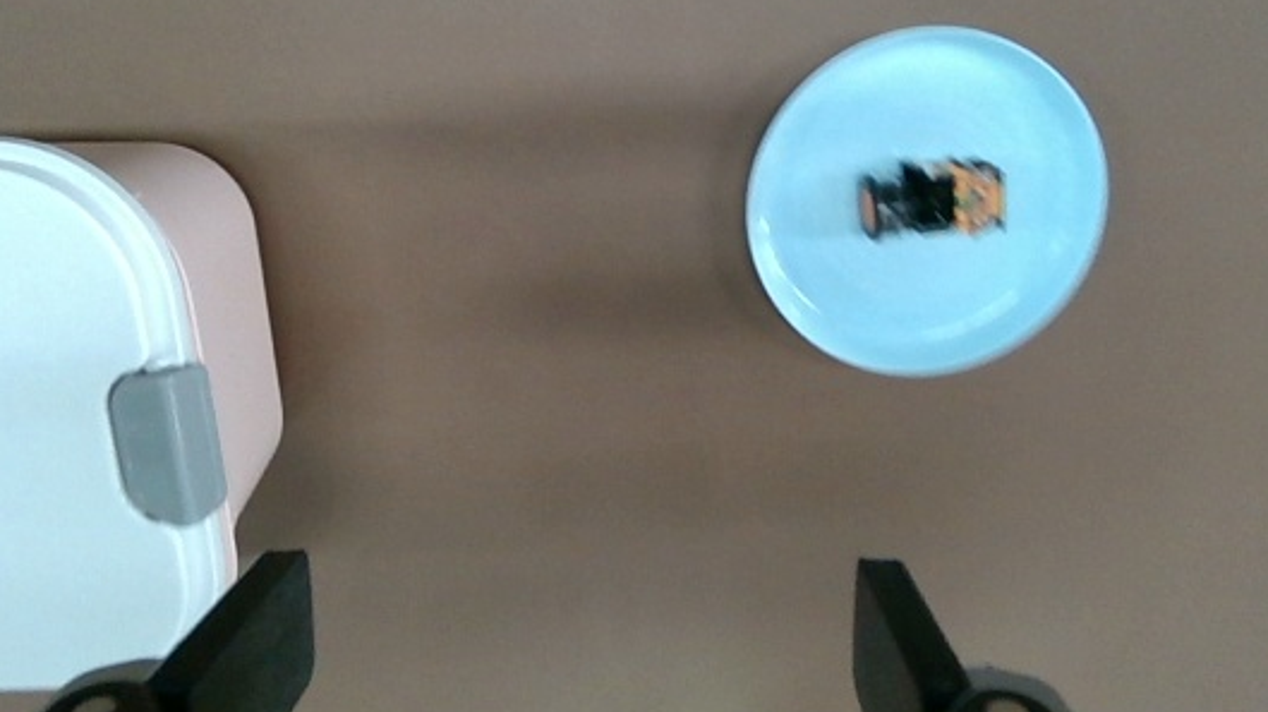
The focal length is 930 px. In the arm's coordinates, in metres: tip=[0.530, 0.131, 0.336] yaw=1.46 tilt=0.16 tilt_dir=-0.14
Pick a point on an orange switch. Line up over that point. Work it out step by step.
Orange switch: pixel (933, 195)
Where the gripper would land: (628, 182)
Error right in the image: about 0.153 m
Error up in the image: about -0.001 m
Image right, in the arm's axes = (cos(yaw), sin(yaw)) = (cos(1.46), sin(1.46)) = (0.111, 0.994)
Image up, in the arm's axes = (-sin(yaw), cos(yaw)) = (-0.994, 0.111)
Move = error right * image right + error up * image up = 0.153 * (0.111, 0.994) + (-0.001) * (-0.994, 0.111) = (0.018, 0.152) m
New position = tip + move = (0.530, 0.131) + (0.018, 0.152) = (0.548, 0.283) m
Length of the move = sqrt(0.018^2 + 0.152^2) = 0.153 m
Already lined up (within 0.02 m)? 0.153 >= 0.02, so no
